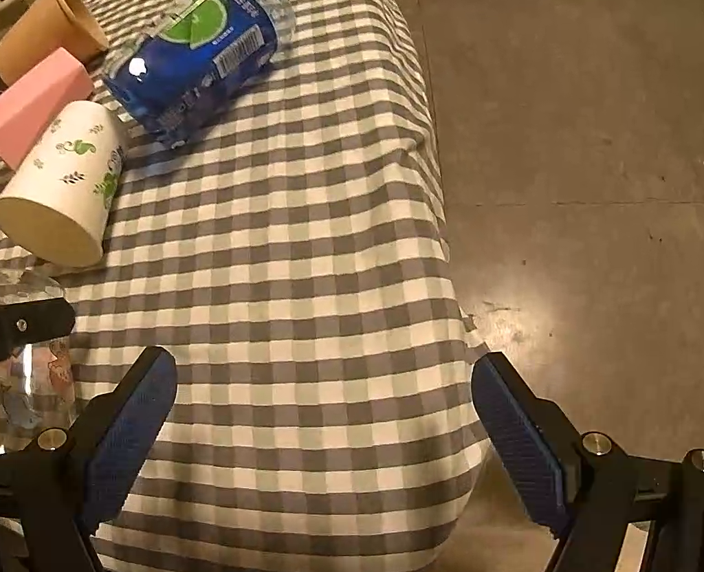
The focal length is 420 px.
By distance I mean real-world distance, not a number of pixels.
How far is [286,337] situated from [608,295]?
668 mm

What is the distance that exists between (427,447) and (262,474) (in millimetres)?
69

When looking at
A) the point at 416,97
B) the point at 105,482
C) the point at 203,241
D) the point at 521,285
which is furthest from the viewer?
the point at 521,285

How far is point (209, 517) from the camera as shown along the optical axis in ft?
0.523

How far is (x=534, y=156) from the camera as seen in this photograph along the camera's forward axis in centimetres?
76.0

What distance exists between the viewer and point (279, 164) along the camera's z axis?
0.214 meters

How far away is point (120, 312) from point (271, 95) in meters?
0.153

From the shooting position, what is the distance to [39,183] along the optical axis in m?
0.163

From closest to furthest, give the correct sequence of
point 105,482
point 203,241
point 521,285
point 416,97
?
point 105,482 < point 203,241 < point 416,97 < point 521,285

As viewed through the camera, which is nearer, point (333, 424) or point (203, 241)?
point (333, 424)

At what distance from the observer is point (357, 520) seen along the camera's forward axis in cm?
15.2

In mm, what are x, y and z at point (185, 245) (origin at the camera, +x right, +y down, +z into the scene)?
(-86, -20, 208)

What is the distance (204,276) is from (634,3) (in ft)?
4.749

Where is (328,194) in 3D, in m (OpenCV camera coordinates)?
(-0.011, -0.044, 0.203)

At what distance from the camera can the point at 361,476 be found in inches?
6.21

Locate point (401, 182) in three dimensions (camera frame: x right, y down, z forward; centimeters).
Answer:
(2.3, -4.8, 19.3)

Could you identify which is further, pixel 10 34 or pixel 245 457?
pixel 10 34

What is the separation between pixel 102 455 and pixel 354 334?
0.396 feet

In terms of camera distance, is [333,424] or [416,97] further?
[416,97]

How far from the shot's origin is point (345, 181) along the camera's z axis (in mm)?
203

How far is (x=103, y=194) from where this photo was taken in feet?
0.648

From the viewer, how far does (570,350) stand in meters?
0.632

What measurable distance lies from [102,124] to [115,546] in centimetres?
23.0
